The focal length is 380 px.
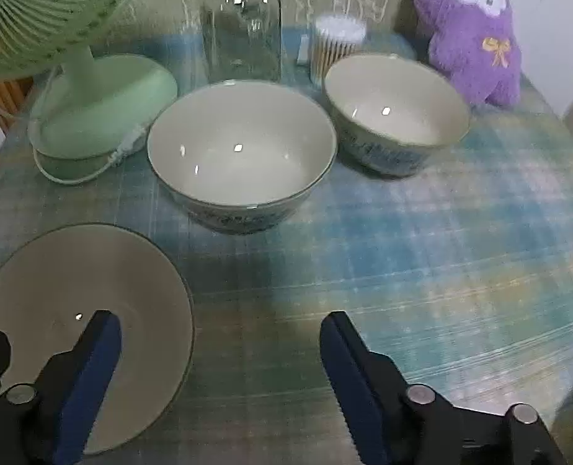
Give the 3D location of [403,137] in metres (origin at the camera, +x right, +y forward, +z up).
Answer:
(0.108, 0.329, 0.084)

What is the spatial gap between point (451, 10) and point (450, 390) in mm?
381

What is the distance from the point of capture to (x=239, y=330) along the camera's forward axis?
0.24 metres

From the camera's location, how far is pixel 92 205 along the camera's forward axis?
11.55 inches

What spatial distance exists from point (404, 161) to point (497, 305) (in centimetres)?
13.4

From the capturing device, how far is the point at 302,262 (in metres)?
0.28

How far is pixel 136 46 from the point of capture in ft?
1.41

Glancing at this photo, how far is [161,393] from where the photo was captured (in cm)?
15.6

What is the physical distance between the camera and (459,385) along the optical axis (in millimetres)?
228

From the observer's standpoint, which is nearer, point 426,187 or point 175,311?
point 175,311

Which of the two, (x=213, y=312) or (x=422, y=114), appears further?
(x=422, y=114)

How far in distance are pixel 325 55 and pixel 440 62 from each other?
0.479 ft

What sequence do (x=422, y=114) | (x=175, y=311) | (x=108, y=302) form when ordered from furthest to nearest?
(x=422, y=114) → (x=108, y=302) → (x=175, y=311)

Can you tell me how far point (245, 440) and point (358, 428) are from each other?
146 mm

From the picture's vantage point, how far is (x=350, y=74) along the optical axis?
314 mm

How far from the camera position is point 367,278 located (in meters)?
0.27

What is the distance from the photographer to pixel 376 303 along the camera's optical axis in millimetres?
261

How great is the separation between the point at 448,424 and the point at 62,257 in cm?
20.3

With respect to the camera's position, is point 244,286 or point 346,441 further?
point 244,286

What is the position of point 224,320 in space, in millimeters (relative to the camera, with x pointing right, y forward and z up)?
(-40, 247, -59)

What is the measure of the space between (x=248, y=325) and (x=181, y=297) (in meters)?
0.08

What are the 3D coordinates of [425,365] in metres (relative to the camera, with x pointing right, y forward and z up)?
(0.096, 0.236, -0.088)

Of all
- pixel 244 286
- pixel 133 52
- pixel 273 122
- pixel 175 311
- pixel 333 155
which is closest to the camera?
pixel 175 311
